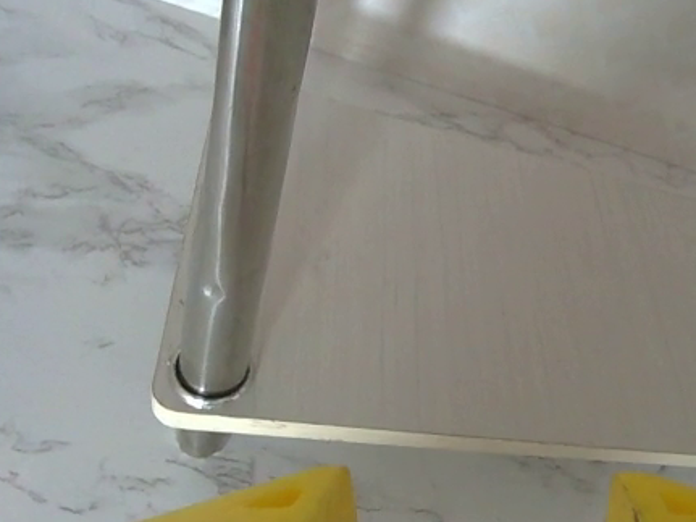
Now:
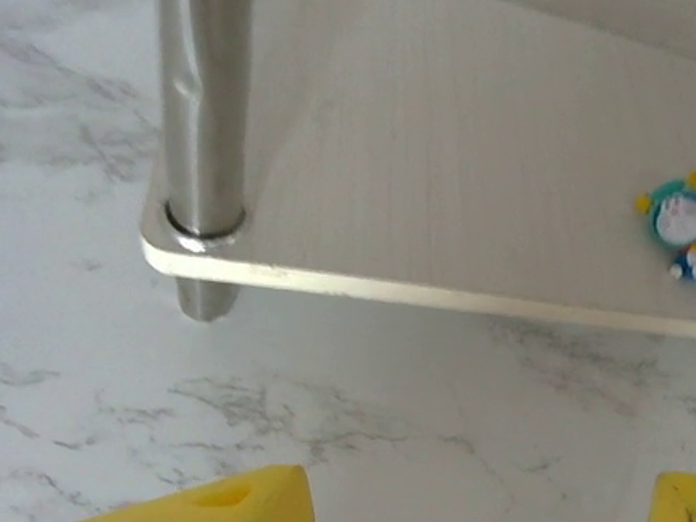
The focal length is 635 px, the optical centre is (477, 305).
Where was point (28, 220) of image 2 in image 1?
[48, 301]
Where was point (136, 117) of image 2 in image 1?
[150, 208]
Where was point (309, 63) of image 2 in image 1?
[309, 171]
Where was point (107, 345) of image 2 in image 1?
[113, 417]
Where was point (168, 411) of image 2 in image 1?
[165, 479]
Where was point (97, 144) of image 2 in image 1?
[114, 232]
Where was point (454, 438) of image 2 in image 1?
[425, 511]
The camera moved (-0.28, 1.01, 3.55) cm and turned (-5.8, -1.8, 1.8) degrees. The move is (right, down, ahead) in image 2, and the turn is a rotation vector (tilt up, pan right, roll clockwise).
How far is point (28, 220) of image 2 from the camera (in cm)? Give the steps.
Same point in image 1: (48, 301)
Lens distortion: small
Corrected for the turn = (48, 301) rotated by (5.8, 1.8, -1.8) degrees = (74, 250)
Disparity in x = 74 − 28 = 46 px
Pixels from centre = 74 − 477 = -403 px
Depth = (focal length × move right − pixels from centre × move ahead) ÷ disparity = (635 × (-0.28) − (-403) × 3.55) ÷ 46 = (-177.8 − (-1430.65)) ÷ 46 = 1252.85 ÷ 46 = 27.2 cm
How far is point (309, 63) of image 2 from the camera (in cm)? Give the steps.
Same point in image 1: (309, 171)
Lens distortion: small
Corrected for the turn = (309, 171) rotated by (5.8, 1.8, -1.8) degrees = (321, 109)
Disparity in y = 109 − 63 = 46 px
Pixels from centre = 109 − 305 = -196 px
Depth = (focal length × move down − pixels from centre × move ahead) ÷ disparity = (635 × 1.01 − (-196) × 3.55) ÷ 46 = (641.35 − (-695.8)) ÷ 46 = 1337.15 ÷ 46 = 29.1 cm
